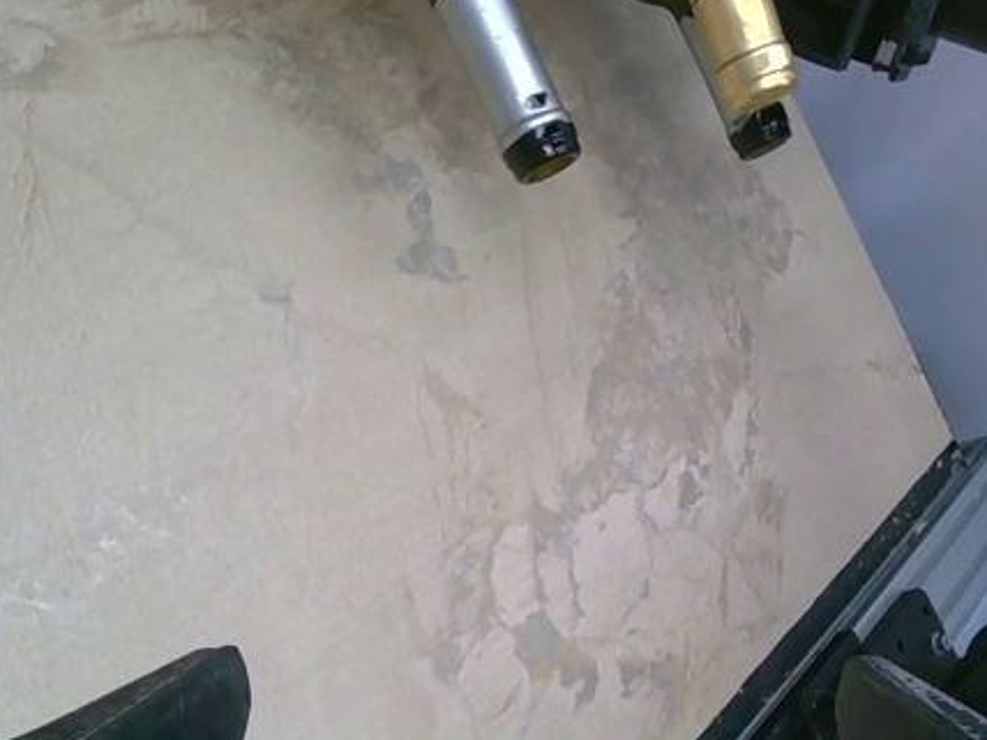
Taking image rows numbered from the top, is the row of the black cap at column 545, row 148 minus the row of the bottle at column 478, row 19 negative or positive?
positive
If you slide a card upward over the picture from the bottom, which of the bottle at column 478, row 19 or the black cap at column 545, row 148 disappears sooner?
the black cap
